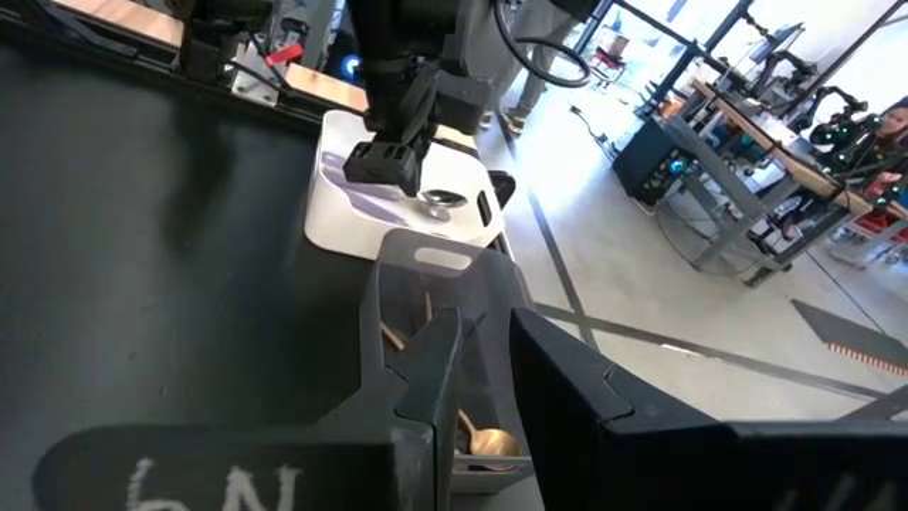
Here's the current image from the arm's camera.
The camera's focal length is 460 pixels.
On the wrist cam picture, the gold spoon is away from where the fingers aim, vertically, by 21.5 cm down.
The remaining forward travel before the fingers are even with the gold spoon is 19.7 cm.
